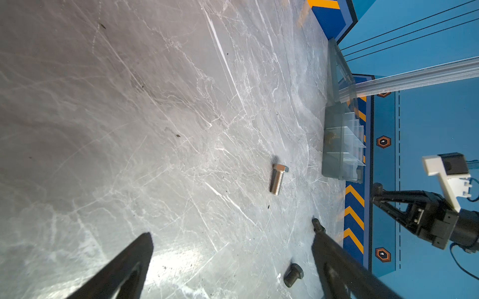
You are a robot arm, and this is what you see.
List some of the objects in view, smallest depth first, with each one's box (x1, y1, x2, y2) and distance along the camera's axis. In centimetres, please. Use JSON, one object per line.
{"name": "silver metal bolt", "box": [270, 164, 289, 195], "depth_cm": 29.1}
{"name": "black bolt", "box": [284, 263, 304, 288], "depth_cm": 33.4}
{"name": "clear plastic box", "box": [322, 40, 366, 181], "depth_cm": 45.3}

